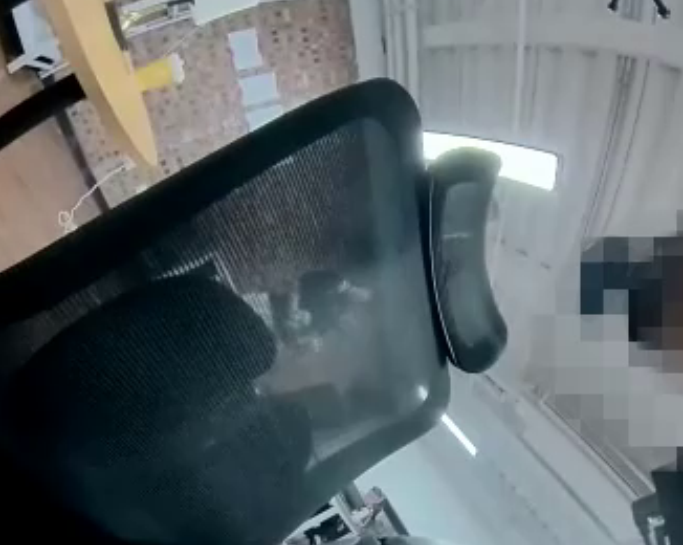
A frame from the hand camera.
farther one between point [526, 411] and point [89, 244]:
point [526, 411]
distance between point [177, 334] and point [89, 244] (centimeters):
9.8
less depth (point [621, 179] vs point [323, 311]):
point [323, 311]
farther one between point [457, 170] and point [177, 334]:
point [457, 170]
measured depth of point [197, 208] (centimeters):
25.8
